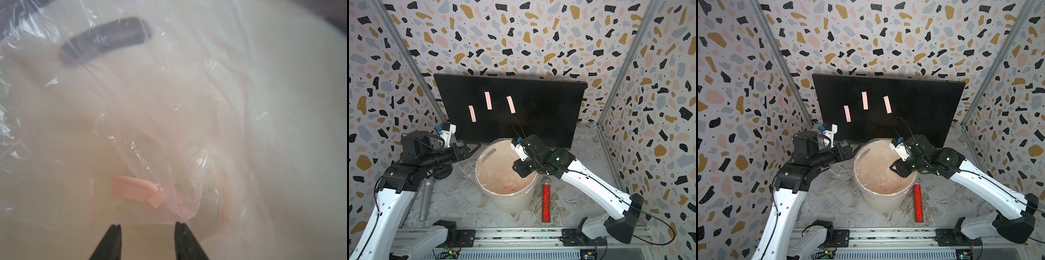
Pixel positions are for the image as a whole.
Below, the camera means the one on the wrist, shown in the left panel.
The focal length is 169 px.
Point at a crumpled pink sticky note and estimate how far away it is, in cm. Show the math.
Location: (133, 192)
Edge pixels: (133, 200), (140, 179)
Span in the image = sqrt((140 - 133)^2 + (200 - 179)^2) = 22 px
Real span: about 3.2 cm
Distance from the camera = focal length * real span / span in the image = 169 * 3.2 / 22 = 24.6 cm
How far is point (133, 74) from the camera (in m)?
0.16
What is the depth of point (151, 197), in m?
0.26
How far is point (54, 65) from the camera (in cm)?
14.9
